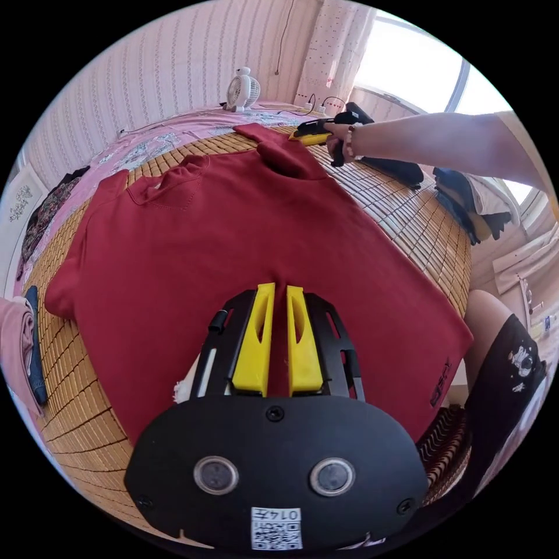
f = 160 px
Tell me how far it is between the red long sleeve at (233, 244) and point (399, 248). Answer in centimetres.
24.1 centimeters

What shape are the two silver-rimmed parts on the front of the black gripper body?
They are round.

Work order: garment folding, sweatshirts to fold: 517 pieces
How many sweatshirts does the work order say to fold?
517 pieces

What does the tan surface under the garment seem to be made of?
It seems to be made of small pieces of bamboo or wood joined together.

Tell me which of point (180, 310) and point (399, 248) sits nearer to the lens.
point (180, 310)

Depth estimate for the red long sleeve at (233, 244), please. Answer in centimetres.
17.5 centimeters

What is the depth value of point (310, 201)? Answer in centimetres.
21.9 centimeters

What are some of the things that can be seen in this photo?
A dark red top, a woven mat, a small white fan, a person's arm, folded clothes and a black and yellow gripper are in view.

